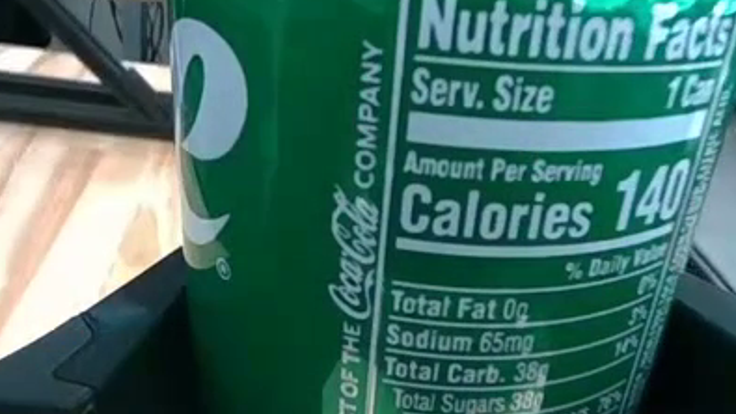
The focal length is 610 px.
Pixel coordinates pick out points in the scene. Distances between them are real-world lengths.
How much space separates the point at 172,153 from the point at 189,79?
21.65 inches

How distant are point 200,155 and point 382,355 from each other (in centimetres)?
2.9

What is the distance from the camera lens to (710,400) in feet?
0.24

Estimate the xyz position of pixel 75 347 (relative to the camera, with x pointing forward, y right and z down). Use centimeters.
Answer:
(6.8, -3.2, 1.5)

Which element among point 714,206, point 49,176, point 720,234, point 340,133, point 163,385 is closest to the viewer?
point 340,133

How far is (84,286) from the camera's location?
0.42 m

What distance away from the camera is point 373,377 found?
0.215ft

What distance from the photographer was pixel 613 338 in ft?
0.22

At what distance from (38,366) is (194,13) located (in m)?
0.04

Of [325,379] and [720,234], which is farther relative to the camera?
[720,234]

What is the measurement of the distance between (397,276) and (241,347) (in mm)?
23

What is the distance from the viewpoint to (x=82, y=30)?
546mm

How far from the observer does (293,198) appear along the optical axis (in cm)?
6.0

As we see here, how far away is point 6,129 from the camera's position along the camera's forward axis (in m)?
0.57

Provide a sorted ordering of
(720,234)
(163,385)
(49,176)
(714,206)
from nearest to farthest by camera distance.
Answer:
1. (163,385)
2. (49,176)
3. (720,234)
4. (714,206)

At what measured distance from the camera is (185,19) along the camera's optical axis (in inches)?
2.43

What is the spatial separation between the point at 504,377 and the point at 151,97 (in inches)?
23.47

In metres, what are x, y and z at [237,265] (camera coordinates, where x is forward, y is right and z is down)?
(0.067, -0.014, 0.006)

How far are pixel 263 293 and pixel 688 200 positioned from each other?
0.153 feet

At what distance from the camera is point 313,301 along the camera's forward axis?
0.06 metres

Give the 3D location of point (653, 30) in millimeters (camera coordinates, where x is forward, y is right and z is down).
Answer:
(52, 25, -15)

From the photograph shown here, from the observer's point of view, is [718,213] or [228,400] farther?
[718,213]

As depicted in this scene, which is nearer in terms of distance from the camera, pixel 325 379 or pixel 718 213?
pixel 325 379
